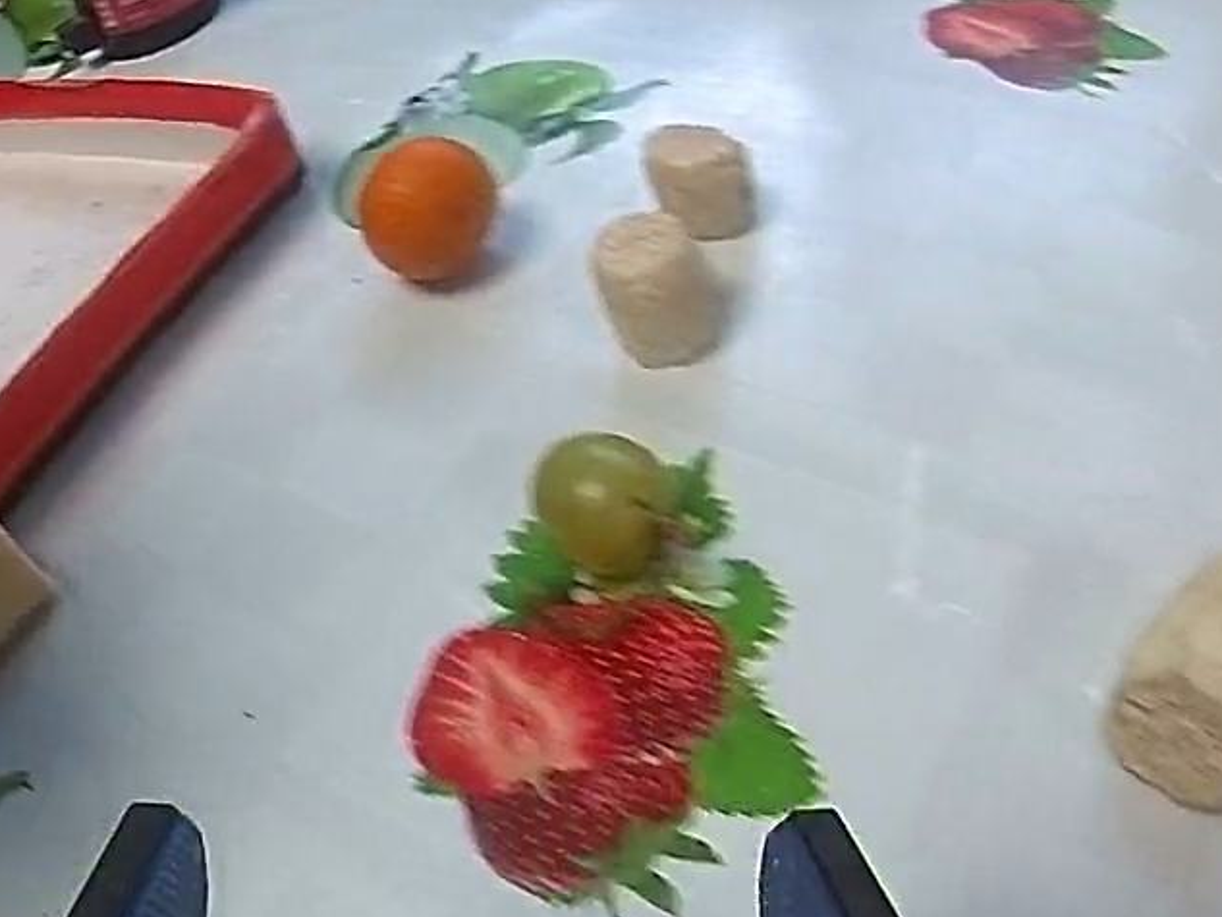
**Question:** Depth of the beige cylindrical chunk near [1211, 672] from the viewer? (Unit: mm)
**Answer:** 156

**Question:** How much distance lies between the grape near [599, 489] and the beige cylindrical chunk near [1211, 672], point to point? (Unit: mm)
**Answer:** 112

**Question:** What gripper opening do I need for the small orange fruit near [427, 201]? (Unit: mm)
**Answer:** 33

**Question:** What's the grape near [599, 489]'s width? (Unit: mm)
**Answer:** 25

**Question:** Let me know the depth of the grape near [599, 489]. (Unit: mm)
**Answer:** 217

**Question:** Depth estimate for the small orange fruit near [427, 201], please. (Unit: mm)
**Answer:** 277

